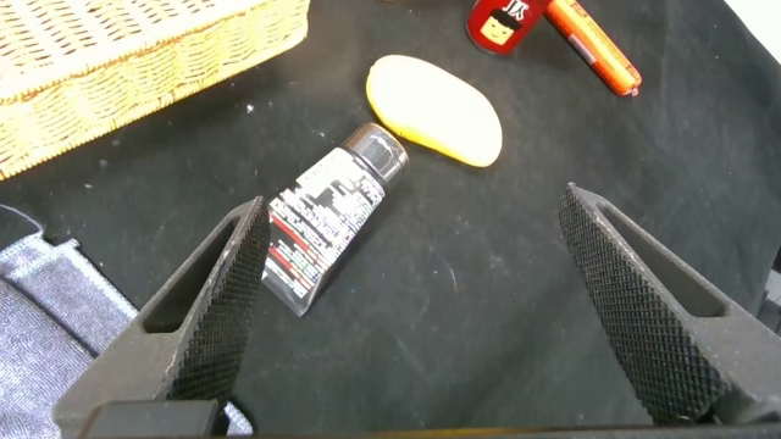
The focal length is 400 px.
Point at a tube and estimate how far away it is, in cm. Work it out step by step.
Position in the image: (326, 220)
Endpoints: (268, 286), (377, 125)
Size in the image = √((377 - 268)² + (286 - 125)²) = 194 px
Actual size ≈ 13.0 cm
Depth = focal length · actual size / size in the image = 400 · 13.0 / 194 = 26.8 cm
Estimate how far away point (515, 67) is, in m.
0.397
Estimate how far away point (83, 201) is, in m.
0.240
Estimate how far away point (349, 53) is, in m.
0.339
